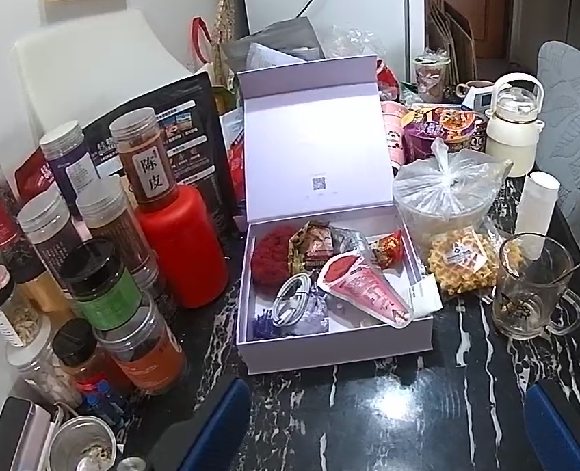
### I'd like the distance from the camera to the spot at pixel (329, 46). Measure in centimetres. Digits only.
88.4

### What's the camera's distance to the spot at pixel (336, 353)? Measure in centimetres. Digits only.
46.2

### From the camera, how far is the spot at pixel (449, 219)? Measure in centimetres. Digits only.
51.6

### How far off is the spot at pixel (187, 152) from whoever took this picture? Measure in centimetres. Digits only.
59.2

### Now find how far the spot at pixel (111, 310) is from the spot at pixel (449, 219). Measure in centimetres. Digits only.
42.2

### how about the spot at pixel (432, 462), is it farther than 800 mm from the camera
No.

